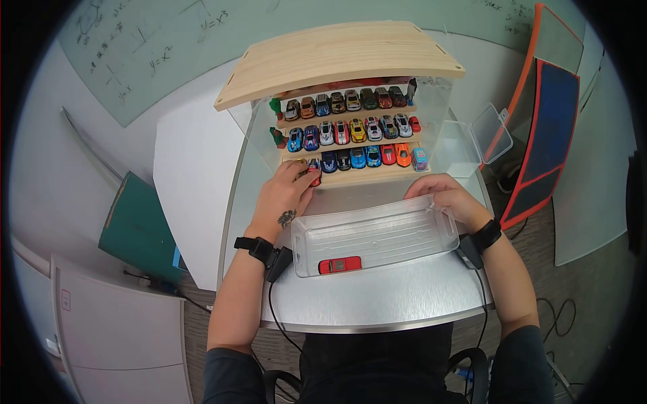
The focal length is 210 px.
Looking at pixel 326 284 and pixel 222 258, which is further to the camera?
pixel 222 258

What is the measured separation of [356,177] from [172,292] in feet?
4.940

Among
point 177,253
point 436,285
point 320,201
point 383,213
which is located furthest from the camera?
point 177,253

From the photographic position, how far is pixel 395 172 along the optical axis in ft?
1.333

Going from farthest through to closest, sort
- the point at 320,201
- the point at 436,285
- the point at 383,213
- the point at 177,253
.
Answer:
the point at 177,253
the point at 320,201
the point at 383,213
the point at 436,285

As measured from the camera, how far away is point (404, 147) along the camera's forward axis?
1.302ft

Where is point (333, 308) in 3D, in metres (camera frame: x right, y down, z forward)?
(0.012, 0.183, 0.329)

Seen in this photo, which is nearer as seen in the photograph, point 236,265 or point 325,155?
point 236,265

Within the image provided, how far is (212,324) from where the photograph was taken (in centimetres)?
27.5

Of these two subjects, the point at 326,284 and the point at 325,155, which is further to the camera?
the point at 325,155

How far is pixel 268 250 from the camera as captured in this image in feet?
1.121

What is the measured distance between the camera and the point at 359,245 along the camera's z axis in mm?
365

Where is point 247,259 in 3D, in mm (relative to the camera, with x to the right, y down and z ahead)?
(-136, 96, 328)

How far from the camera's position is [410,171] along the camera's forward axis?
398mm

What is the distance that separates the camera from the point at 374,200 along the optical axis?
404mm

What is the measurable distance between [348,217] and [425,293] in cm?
20.3

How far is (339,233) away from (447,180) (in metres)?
0.218

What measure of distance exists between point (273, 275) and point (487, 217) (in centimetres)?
38.3

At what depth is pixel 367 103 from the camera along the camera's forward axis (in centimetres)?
36.8

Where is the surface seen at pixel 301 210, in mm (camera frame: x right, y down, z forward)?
(-46, 12, 380)

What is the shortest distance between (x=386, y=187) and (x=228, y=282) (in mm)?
349

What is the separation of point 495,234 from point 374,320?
0.838 feet

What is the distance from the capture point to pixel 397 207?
374mm
